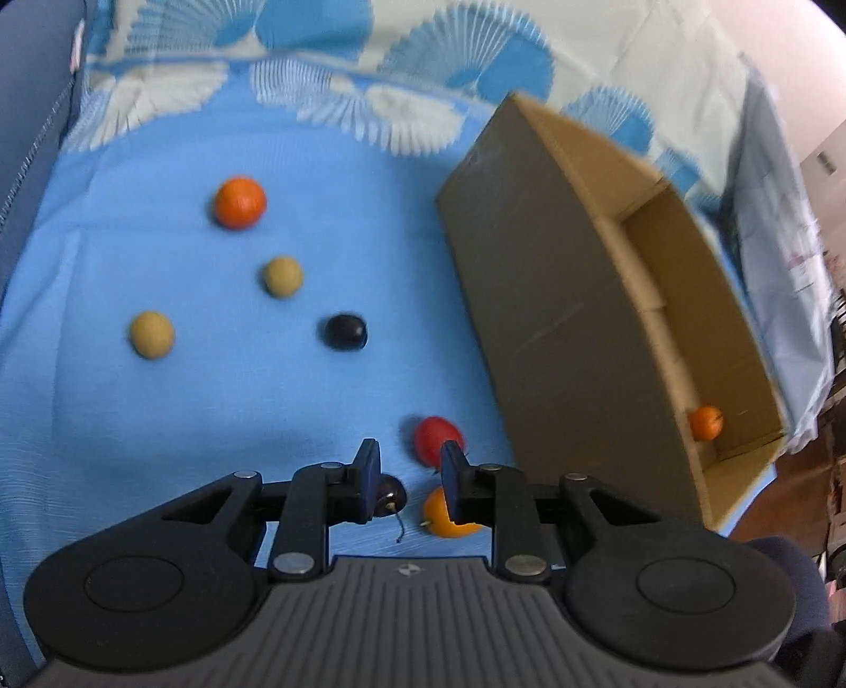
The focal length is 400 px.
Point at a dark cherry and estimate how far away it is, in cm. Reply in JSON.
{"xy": [345, 333], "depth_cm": 24.3}
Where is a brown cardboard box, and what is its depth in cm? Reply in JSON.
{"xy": [606, 314], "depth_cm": 20.5}
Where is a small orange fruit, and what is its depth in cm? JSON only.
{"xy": [239, 201], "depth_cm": 23.6}
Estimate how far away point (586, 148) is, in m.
0.325
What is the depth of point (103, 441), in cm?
16.4
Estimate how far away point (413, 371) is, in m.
0.273
